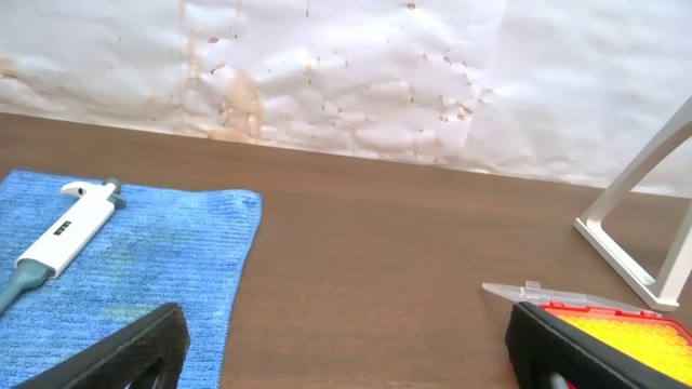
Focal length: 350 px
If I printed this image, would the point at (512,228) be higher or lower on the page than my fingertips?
higher
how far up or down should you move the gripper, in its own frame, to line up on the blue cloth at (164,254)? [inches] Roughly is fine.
down: 5
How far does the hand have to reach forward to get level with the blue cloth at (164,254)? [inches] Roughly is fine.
8
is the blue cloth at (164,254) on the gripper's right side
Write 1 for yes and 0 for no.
0
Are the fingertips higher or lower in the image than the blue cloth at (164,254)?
lower
